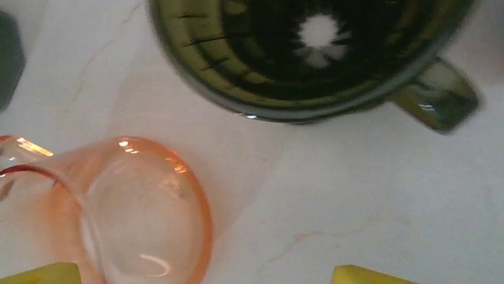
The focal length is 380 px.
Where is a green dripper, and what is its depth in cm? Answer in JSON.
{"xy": [212, 19], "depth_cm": 15.3}
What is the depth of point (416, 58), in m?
0.106
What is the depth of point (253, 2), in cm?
17.1
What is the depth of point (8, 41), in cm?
26.0
